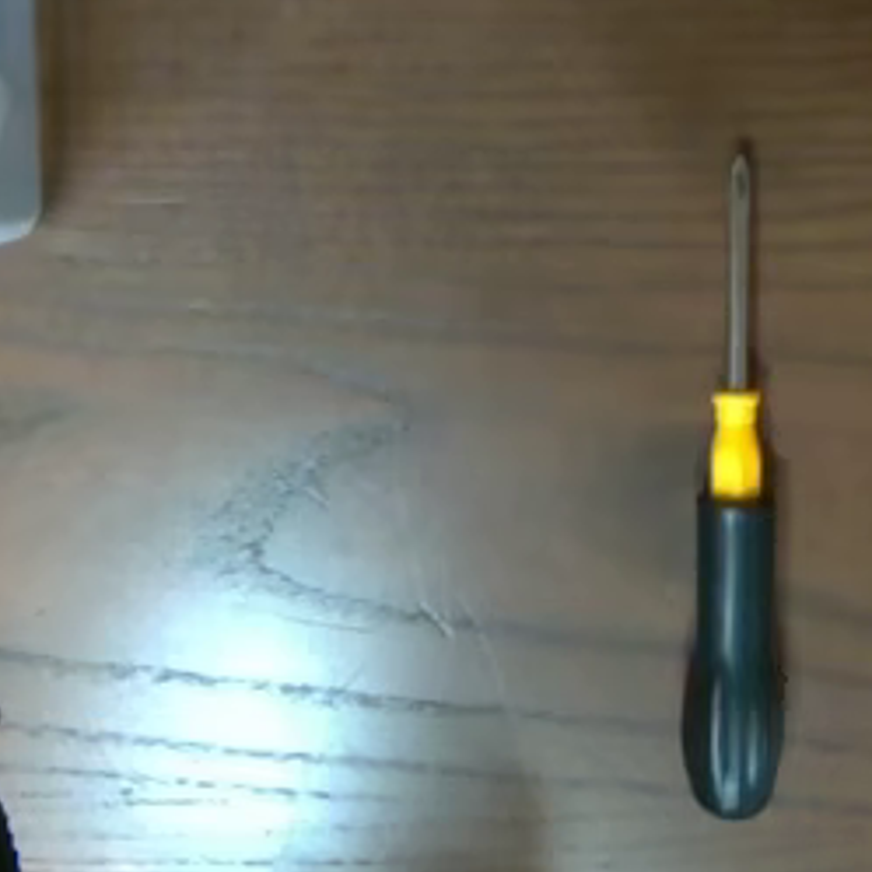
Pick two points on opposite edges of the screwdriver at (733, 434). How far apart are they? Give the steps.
Real span: about 14.7 cm
Opposite edges: (733, 159), (733, 817)
Apparent span = 817 - 159 = 658 px
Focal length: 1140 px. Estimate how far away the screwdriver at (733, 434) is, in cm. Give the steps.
Depth = focal length * real span / apparent span = 1140 * 14.7 / 658 = 25.5 cm
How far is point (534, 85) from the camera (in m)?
0.25
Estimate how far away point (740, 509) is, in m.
0.25
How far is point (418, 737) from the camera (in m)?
0.28
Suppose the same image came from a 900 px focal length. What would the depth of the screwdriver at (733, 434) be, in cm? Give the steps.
Depth = focal length * real span / apparent span = 900 * 14.7 / 658 = 20.1 cm
